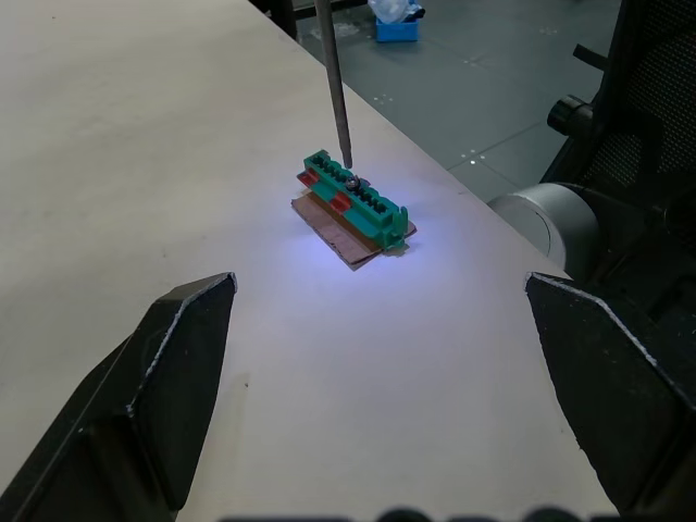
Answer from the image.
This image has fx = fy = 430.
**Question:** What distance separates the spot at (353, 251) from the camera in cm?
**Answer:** 15.1

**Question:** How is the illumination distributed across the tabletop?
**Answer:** Uneven, with a bright bluish-white patch

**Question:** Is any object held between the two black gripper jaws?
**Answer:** No, the two black jaws are open with nothing held between them.

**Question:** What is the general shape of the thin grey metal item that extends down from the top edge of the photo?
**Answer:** A long, slender rod

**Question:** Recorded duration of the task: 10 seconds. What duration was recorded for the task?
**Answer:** The recorded duration of the task was 10 seconds.

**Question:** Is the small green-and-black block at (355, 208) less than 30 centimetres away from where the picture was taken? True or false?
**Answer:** True.

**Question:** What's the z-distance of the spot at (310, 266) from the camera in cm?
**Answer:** 14.9

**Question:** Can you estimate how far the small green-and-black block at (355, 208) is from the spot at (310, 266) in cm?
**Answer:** 2.8

